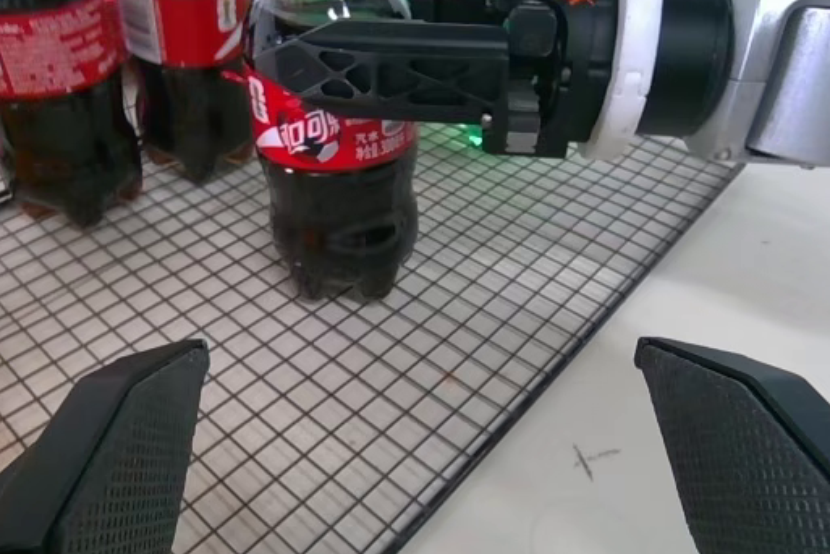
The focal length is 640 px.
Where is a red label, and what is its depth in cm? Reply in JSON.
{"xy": [59, 51], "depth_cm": 25.0}
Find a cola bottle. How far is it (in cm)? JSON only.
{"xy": [338, 172], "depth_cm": 22.7}
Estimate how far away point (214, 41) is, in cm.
28.7
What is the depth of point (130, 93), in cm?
31.9
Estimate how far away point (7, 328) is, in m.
0.265
